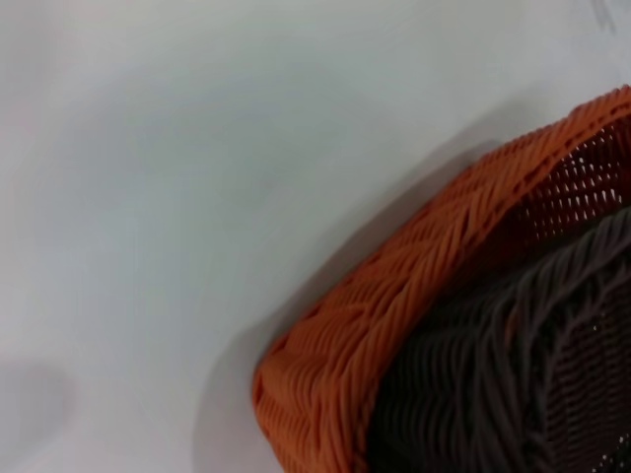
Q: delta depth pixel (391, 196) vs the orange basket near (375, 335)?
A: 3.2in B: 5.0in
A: B
